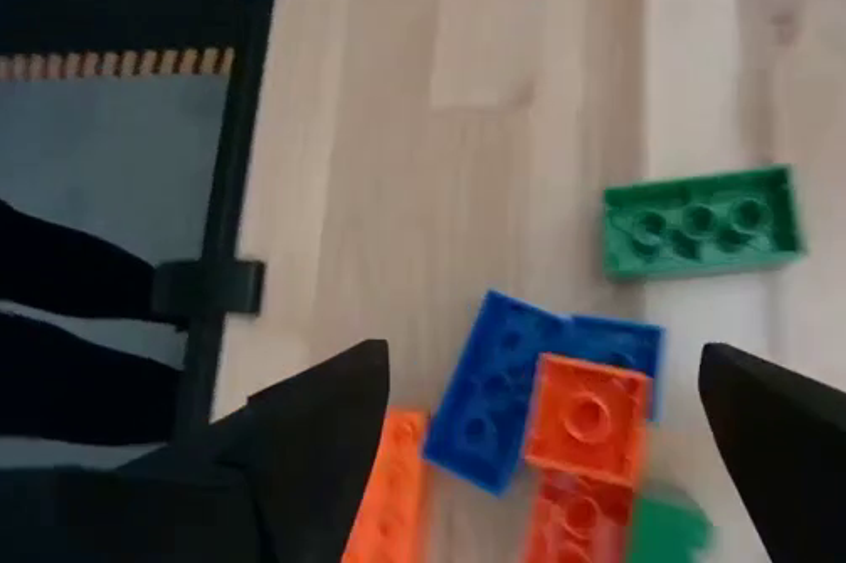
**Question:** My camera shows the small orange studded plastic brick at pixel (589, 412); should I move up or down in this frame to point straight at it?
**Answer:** Down.

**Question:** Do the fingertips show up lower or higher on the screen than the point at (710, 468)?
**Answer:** In the camera image, the fingertips appear higher than the point at (710, 468).

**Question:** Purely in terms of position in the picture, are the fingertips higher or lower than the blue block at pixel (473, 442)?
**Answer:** The fingertips are higher in the picture.

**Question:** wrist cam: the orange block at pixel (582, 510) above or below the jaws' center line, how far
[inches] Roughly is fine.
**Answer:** Down: 3 inches.

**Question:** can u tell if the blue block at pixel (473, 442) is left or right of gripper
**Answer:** Left.

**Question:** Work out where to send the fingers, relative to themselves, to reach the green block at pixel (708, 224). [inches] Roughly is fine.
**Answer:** Right: 2 inches, then up: 0 inches, then forward: 3 inches.

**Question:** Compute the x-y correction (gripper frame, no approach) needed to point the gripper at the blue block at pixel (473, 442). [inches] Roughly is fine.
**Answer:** Left: 1 inch, then down: 3 inches.

